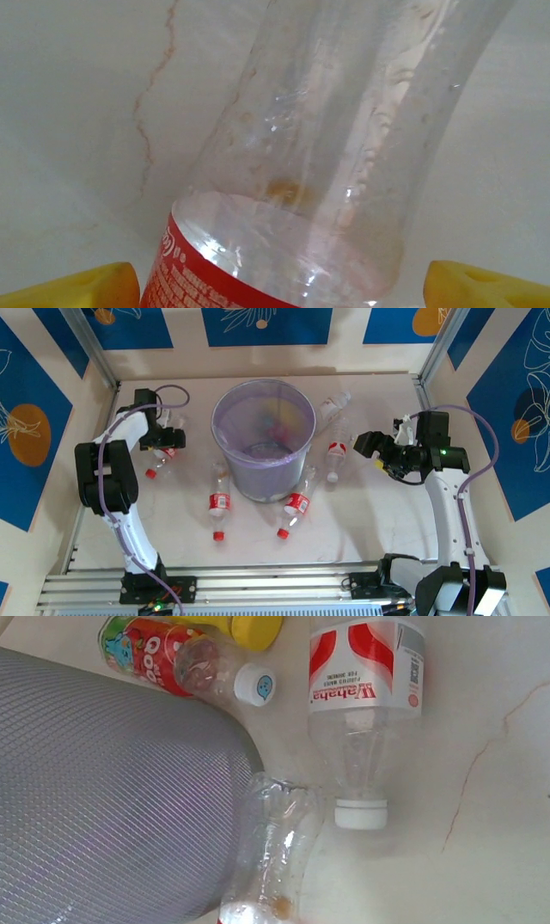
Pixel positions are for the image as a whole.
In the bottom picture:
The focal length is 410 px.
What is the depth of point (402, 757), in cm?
27.2
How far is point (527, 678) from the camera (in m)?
0.224
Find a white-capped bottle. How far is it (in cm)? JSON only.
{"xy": [367, 673], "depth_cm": 22.5}
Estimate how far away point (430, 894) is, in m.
0.263
